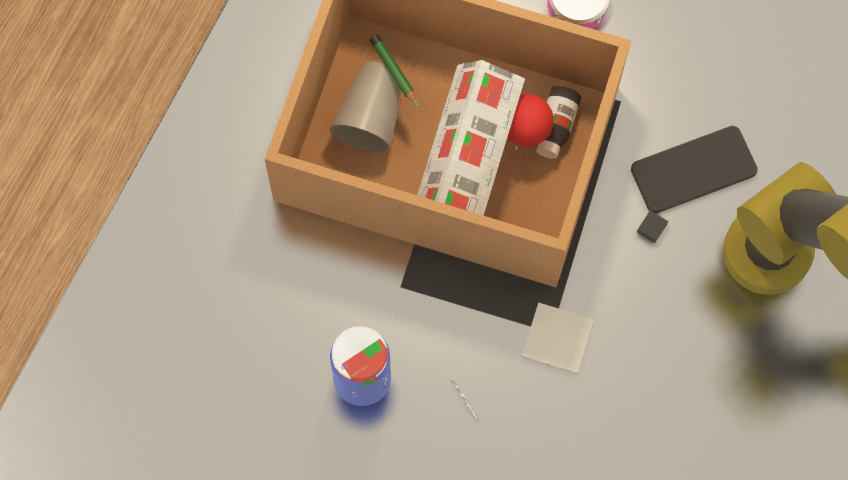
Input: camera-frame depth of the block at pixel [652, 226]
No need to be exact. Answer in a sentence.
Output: It's about 2.7 m away.
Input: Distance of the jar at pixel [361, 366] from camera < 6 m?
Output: yes
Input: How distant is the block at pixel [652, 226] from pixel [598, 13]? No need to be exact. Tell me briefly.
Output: Roughly 0.3 m.
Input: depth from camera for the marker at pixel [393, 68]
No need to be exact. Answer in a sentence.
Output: I'd estimate 2.7 m.
